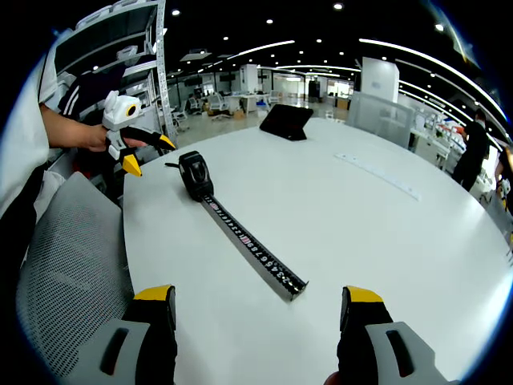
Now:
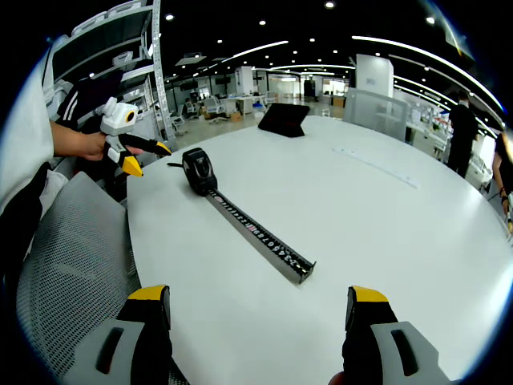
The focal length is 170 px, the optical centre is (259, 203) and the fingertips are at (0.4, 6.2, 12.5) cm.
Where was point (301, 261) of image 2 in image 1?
[293, 279]
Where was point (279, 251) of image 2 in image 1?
[272, 267]
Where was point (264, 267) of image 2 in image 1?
[257, 281]
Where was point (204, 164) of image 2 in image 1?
[200, 170]
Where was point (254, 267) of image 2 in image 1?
[246, 281]
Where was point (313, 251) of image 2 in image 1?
[307, 267]
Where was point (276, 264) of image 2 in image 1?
[268, 280]
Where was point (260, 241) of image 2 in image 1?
[254, 255]
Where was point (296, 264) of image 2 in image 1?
[289, 281]
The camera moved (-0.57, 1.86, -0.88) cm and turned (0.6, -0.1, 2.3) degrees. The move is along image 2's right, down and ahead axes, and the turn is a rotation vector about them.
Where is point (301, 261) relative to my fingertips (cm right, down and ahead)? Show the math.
Same point in image 1: (293, 279)
Lens distortion: too large to triangulate
Estimated depth ≈ 18.6 cm
Right of the camera ≈ 4.9 cm
Down from the camera ≈ 6.7 cm
From the fingertips = (right, down, depth) - fingertips = (4.9, 6.7, 18.6) - (0.4, 6.2, 12.5) = (4.5, 0.5, 6.1) cm
Between the fingers? no
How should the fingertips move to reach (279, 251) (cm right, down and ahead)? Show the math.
Same point in image 1: (272, 267)
Lens distortion: too large to triangulate
Estimated depth ≈ 20.2 cm
Right of the camera ≈ 2.5 cm
Down from the camera ≈ 5.9 cm
From the fingertips = (right, down, depth) - fingertips = (2.5, 5.9, 20.2) - (0.4, 6.2, 12.5) = (2.1, -0.3, 7.7) cm
Between the fingers? no
